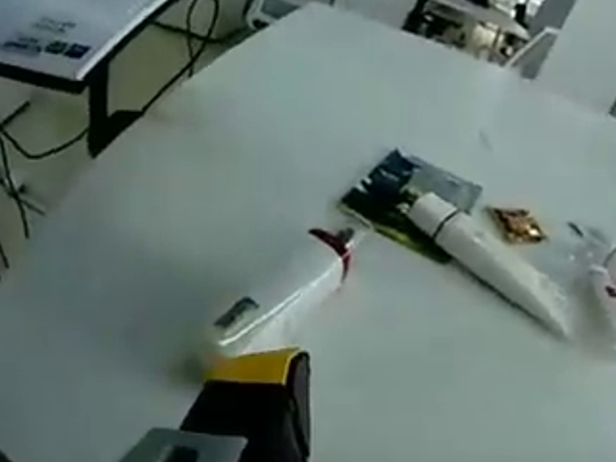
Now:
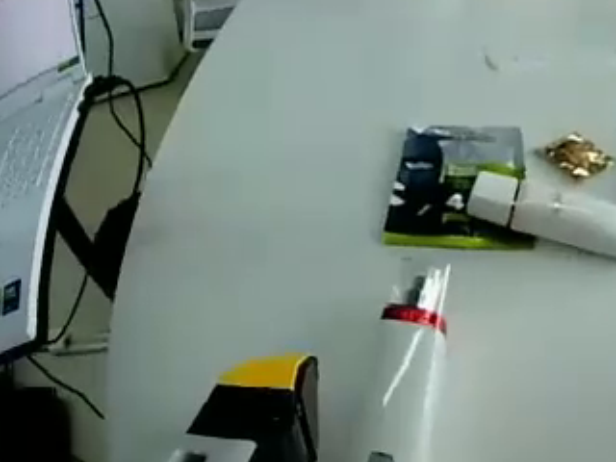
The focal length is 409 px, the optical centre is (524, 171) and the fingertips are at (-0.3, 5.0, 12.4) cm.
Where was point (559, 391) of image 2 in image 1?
[411, 360]
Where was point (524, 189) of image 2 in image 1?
[458, 217]
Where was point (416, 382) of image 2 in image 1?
[307, 277]
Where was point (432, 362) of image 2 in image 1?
[323, 274]
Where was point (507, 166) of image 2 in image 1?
[456, 206]
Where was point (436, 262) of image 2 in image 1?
[366, 236]
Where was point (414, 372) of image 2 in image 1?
[309, 271]
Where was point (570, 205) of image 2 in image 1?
[488, 245]
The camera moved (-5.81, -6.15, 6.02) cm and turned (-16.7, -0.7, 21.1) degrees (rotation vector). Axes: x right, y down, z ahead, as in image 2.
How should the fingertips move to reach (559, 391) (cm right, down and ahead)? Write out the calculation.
Same point in image 1: (411, 360)
Lens distortion: significant, but it mostly cancels in the depth
Corrected for the turn = (411, 360) rotated by (16.7, 0.7, -21.1) degrees = (474, 255)
Disparity in y = 255 - 391 = -136 px
Pixels from centre = 255 - 171 = 84 px
Depth = (focal length × move down - pixels from centre × move ahead) / disparity = (409 × (-6.15) - 84 × 6.02) / (-136) = (-2515.35 - 505.68) / (-136) = -3021.03 / (-136) = 22.2 cm
Right of the camera ≈ 2.1 cm
Down from the camera ≈ 13.4 cm
From the fingertips = (right, down, depth) - fingertips = (2.1, 13.4, 22.2) - (-0.3, 5.0, 12.4) = (2.4, 8.4, 9.8) cm
Would the fingertips close on that exact spot? no
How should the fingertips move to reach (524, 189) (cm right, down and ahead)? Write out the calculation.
Same point in image 1: (458, 217)
Lens distortion: small
Corrected for the turn = (458, 217) rotated by (16.7, 0.7, -21.1) degrees = (462, 120)
Disparity in y = 120 - 189 = -69 px
Pixels from centre = 120 - 171 = -51 px
Depth = (focal length × move down - pixels from centre × move ahead) / disparity = (409 × (-6.15) - (-51) × 6.02) / (-69) = (-2515.35 - (-307.02)) / (-69) = -2208.33 / (-69) = 32.0 cm
Right of the camera = (x - centre x) × depth / focal length = (524 - 524) × 32.0 / 409 = 0.0 cm
Down from the camera = (y - centre y) × depth / focal length = (189 - 171) × 32.0 / 409 = 1.4 cm
From the fingertips = (right, down, depth) - fingertips = (0.0, 1.4, 32.0) - (-0.3, 5.0, 12.4) = (0.3, -3.6, 19.6) cm
Would the fingertips close on that exact spot? no
